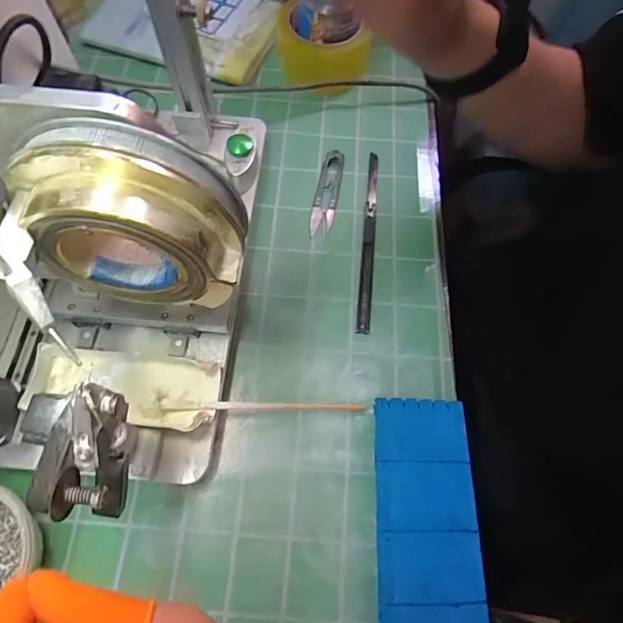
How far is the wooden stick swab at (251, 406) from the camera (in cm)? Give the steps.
Edge pixels: (160, 405), (366, 409)
Actual size across the line of sight ≈ 15.5 cm
Size in the image = √((366 - 160)² + (409 - 405)²) = 206 px
Focal length ≈ 440 px
Distance = focal length × actual size / size in the image = 440 × 15.5 / 206 = 33.1 cm
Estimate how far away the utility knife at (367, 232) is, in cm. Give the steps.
Edge pixels: (372, 152), (362, 334)
Actual size across the line of sight ≈ 17.2 cm
Size in the image = √((372 - 362)² + (334 - 152)²) = 182 px
Distance = focal length × actual size / size in the image = 440 × 17.2 / 182 = 41.6 cm
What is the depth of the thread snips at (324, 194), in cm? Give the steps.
Edge pixels: (334, 149), (316, 237)
Actual size across the line of sight ≈ 8.9 cm
Size in the image = √((334 - 316)² + (237 - 149)²) = 90 px
Distance = focal length × actual size / size in the image = 440 × 8.9 / 90 = 43.5 cm
